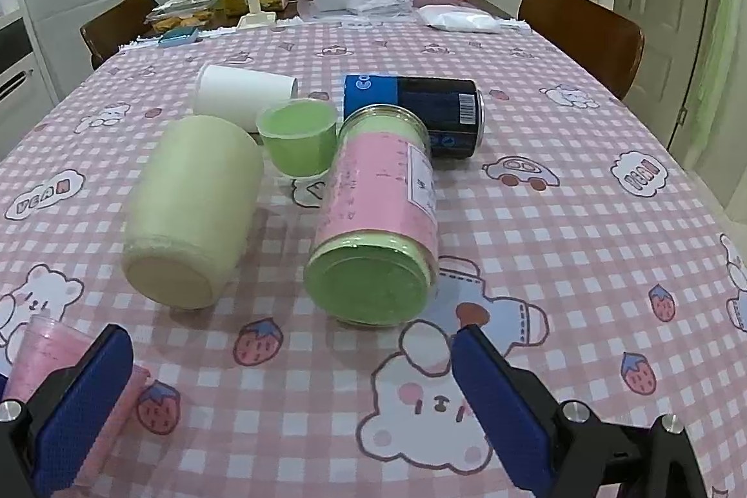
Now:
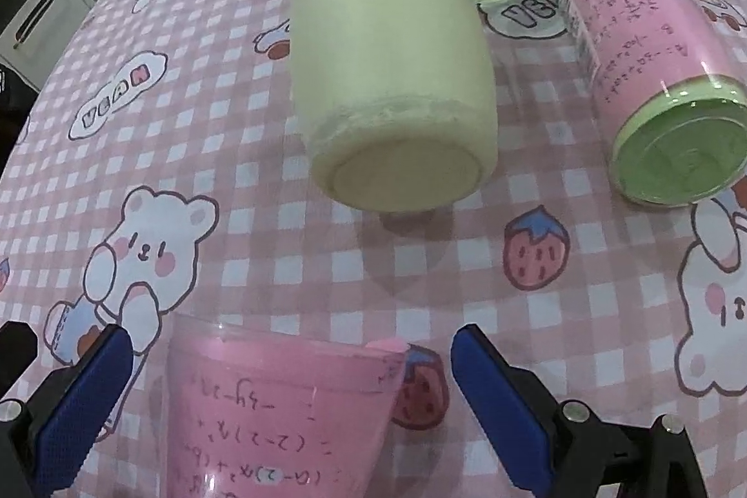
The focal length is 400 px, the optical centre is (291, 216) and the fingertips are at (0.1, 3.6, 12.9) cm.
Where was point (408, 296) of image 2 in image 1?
[170, 357]
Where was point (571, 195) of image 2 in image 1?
[295, 313]
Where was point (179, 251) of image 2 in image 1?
[54, 308]
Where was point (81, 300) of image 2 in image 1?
out of view
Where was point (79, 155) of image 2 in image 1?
[9, 231]
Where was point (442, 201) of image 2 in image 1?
[195, 304]
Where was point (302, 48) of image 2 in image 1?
[138, 198]
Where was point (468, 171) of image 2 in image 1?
[202, 286]
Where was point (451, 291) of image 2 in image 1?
[196, 359]
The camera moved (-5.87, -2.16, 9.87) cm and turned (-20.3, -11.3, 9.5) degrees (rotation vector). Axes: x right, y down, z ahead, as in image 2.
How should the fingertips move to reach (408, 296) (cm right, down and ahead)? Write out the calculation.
Match in image 1: (170, 357)
Lens distortion: too large to triangulate
Estimated depth ≈ 13.7 cm
Right of the camera ≈ 4.2 cm
Down from the camera ≈ 2.9 cm
From the fingertips = (right, down, depth) - fingertips = (4.2, 2.9, 13.7) - (0.1, 3.6, 12.9) = (4.1, -0.7, 0.8) cm
Would the fingertips close on that exact spot? maybe
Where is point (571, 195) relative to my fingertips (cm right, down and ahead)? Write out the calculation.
Match in image 1: (295, 313)
Lens distortion: too large to triangulate
Estimated depth ≈ 12.7 cm
Right of the camera ≈ 10.9 cm
Down from the camera ≈ -0.8 cm
From the fingertips = (right, down, depth) - fingertips = (10.9, -0.8, 12.7) - (0.1, 3.6, 12.9) = (10.8, -4.4, -0.2) cm
Would the fingertips close on that exact spot? no
